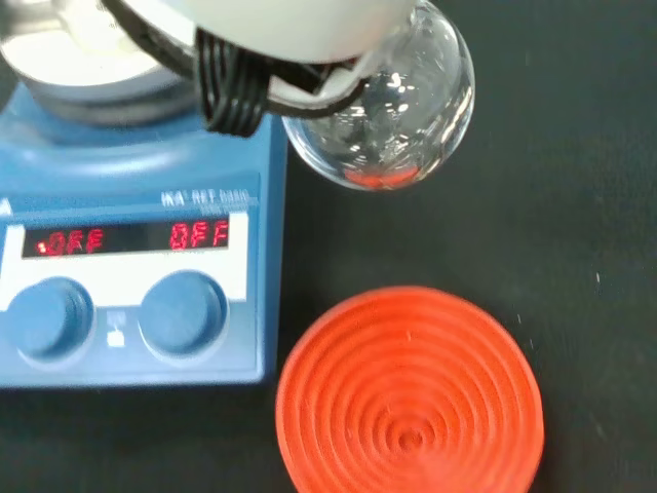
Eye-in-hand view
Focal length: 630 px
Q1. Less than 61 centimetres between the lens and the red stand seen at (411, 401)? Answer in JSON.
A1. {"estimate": true}

